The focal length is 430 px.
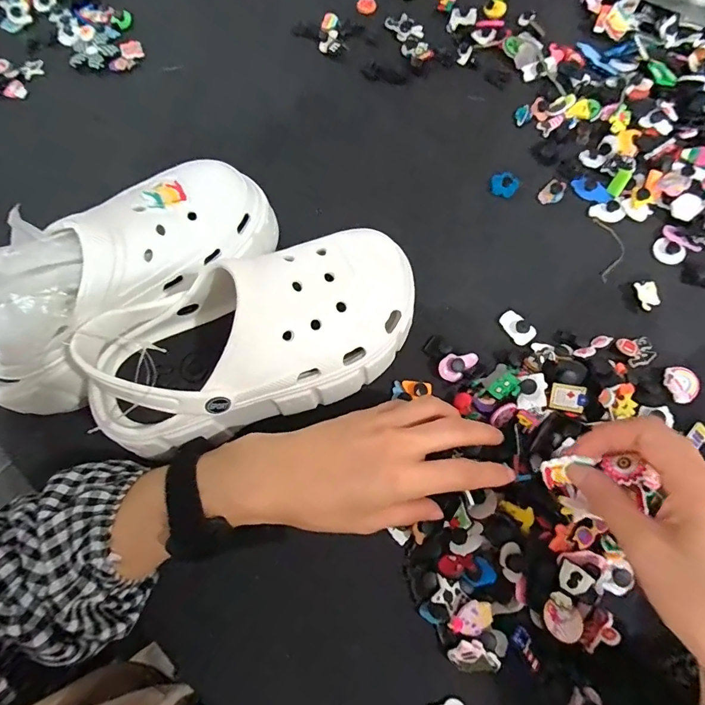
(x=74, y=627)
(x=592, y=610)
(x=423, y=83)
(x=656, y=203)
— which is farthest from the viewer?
(x=423, y=83)

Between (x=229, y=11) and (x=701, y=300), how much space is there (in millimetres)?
582

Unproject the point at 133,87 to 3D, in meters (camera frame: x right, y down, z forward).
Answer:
(-0.245, -0.296, 0.475)

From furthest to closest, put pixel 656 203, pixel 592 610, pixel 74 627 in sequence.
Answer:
1. pixel 656 203
2. pixel 592 610
3. pixel 74 627

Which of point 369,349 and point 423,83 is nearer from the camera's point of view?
point 369,349

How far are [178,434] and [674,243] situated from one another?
0.439m

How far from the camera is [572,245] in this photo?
0.385 meters

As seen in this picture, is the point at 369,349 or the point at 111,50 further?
the point at 111,50

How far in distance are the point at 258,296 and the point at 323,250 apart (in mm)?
64

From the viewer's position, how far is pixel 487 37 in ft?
1.508

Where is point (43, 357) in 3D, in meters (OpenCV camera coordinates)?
(-0.201, 0.003, 0.279)

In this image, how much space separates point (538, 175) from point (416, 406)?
0.907 feet

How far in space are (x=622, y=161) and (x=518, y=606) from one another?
15.49 inches

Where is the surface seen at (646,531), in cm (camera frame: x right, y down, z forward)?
(15.6, 9.5, 22.5)

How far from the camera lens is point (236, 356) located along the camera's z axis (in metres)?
0.268

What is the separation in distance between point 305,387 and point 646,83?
0.458 m

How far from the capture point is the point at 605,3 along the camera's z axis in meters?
0.465

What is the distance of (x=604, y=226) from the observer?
15.24 inches

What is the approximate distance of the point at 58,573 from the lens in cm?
24.3

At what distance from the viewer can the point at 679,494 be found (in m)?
0.218

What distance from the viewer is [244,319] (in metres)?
0.263

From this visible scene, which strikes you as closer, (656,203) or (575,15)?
(656,203)

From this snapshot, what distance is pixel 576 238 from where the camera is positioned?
1.272ft
